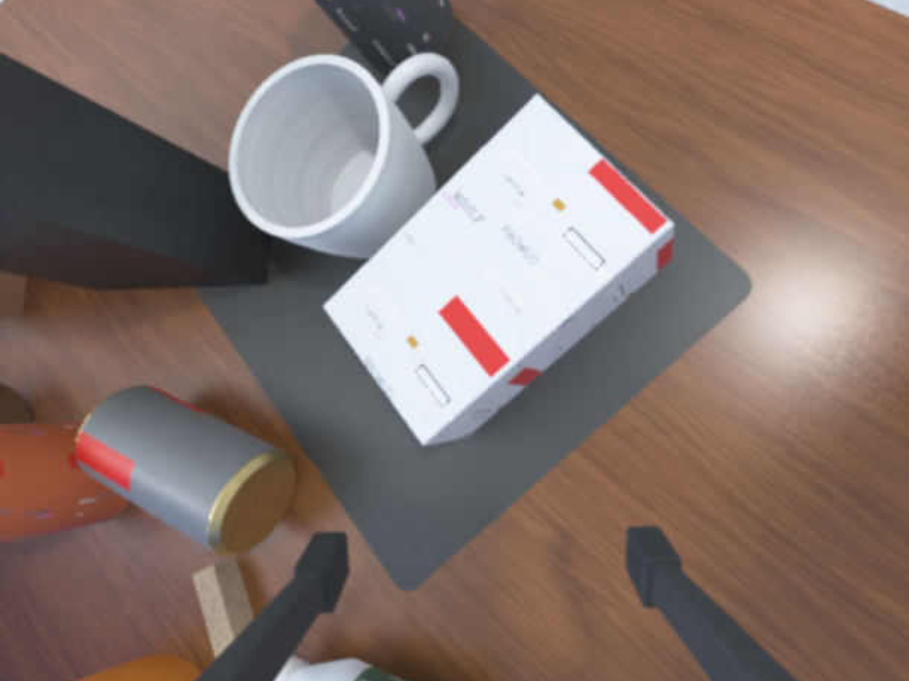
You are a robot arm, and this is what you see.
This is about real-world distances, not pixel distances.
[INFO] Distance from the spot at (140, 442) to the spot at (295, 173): 7 in
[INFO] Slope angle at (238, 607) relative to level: 90°
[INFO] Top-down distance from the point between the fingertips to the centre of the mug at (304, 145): 8 in
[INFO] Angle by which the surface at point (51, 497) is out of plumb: 0°
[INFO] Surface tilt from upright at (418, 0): 0°
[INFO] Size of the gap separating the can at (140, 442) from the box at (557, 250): 4 in
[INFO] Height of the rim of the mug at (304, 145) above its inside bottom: 3 in
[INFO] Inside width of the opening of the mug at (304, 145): 3 in
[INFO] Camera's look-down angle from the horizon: 68°
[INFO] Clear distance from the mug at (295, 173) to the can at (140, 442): 5 in
